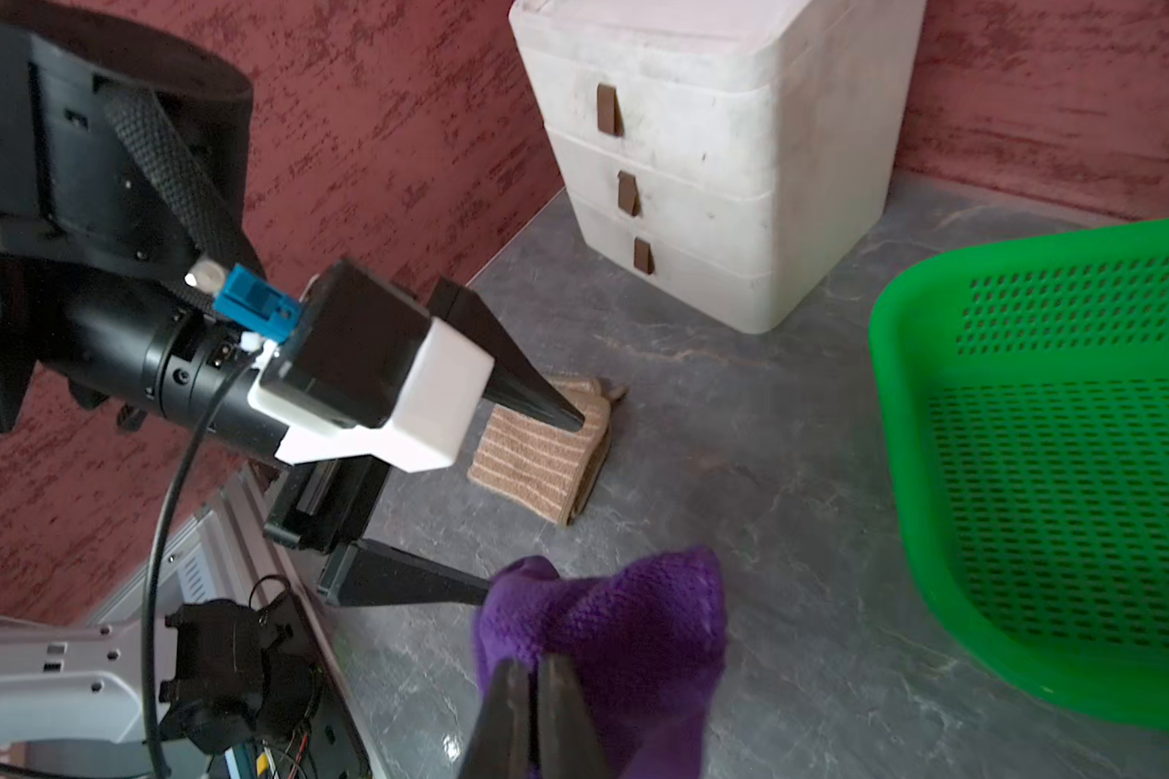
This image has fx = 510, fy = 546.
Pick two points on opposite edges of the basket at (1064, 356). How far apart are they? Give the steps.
Physical size ~ 27.7 cm
Edge pixels: (1063, 234), (1063, 705)
Apparent size = 705 - 234 = 471 px
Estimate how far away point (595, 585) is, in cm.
11.8
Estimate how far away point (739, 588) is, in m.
0.39
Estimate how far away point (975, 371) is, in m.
0.40
